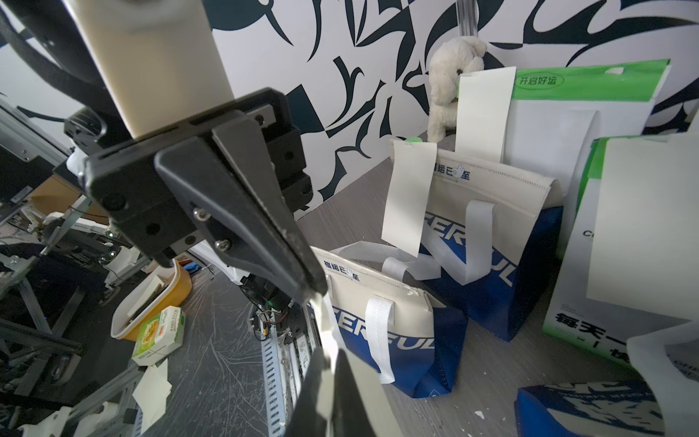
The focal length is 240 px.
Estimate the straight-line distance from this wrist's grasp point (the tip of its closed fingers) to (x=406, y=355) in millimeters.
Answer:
227

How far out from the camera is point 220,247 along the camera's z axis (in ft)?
0.393

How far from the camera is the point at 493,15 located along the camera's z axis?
59.8 cm

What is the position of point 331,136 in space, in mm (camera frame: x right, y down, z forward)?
(-16, -241, 748)

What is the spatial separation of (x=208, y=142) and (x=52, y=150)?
74.7cm

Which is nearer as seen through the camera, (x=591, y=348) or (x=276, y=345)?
(x=591, y=348)

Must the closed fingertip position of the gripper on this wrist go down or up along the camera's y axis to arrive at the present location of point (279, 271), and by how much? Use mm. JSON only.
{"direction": "up", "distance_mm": 34}

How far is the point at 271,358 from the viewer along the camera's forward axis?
52.5cm

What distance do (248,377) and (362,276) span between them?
0.432 m

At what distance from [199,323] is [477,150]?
2.582 feet

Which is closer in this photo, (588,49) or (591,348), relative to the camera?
(591,348)

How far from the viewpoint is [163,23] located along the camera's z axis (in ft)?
0.297

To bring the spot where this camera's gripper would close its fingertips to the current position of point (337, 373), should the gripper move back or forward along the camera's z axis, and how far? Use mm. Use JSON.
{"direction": "back", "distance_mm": 18}

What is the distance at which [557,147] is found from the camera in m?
0.301

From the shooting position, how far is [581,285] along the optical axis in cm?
25.4

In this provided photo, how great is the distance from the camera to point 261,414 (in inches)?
2.50

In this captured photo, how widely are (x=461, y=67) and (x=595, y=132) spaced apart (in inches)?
12.70

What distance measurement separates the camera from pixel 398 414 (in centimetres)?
6.2

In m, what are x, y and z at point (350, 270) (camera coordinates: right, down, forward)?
(0.014, 0.050, 0.264)

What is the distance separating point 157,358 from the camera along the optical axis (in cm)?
65.8

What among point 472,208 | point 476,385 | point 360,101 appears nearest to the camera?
point 472,208

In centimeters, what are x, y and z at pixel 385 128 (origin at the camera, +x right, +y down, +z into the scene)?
(15.8, -27.6, 78.6)

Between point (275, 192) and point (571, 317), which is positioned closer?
point (275, 192)

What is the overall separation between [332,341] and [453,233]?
0.286m

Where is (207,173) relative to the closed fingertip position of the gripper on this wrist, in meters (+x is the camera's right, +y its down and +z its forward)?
(-0.053, -0.068, 0.004)

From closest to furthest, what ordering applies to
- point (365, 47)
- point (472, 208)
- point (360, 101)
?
1. point (472, 208)
2. point (365, 47)
3. point (360, 101)

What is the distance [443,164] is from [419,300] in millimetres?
154
